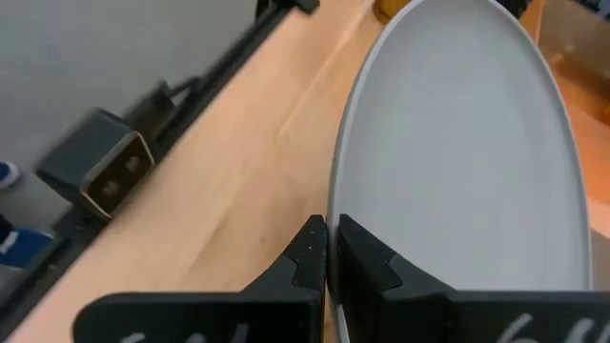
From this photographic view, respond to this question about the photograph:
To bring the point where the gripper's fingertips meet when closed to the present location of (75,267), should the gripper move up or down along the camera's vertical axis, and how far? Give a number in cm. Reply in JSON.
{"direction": "down", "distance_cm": 3.4}

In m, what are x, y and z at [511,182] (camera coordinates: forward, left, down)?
(0.182, -0.124, 0.006)

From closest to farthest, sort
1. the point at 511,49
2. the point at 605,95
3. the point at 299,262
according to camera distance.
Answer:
the point at 299,262 → the point at 511,49 → the point at 605,95

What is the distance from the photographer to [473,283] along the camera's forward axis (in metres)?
0.16

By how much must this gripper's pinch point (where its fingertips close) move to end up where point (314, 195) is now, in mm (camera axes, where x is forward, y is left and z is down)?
(119, 3, -2)

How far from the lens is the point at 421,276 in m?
0.06

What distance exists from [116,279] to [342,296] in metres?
0.15

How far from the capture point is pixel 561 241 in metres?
0.20

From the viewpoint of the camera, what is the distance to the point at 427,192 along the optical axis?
147 millimetres

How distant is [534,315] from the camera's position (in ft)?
0.12

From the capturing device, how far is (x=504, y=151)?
181mm

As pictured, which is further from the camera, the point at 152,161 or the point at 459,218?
the point at 152,161

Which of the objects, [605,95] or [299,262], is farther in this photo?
[605,95]

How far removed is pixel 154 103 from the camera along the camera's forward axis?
0.20 metres

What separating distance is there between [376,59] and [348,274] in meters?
0.09

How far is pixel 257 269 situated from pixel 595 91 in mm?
468

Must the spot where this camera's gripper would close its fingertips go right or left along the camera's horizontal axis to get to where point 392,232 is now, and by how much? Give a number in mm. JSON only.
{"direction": "right", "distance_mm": 28}

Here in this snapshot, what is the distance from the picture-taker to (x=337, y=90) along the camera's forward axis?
28.0 centimetres

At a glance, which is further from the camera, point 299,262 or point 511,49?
point 511,49

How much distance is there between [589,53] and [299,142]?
1.289ft

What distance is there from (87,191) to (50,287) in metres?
0.06

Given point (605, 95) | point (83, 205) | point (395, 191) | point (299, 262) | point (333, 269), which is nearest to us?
point (299, 262)

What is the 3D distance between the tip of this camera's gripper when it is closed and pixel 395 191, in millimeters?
41

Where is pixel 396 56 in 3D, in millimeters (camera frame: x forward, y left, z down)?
(133, -41, -51)

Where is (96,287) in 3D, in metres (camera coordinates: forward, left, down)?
(0.170, 0.115, 0.063)

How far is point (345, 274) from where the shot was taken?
8.7 centimetres

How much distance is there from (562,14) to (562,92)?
88 millimetres
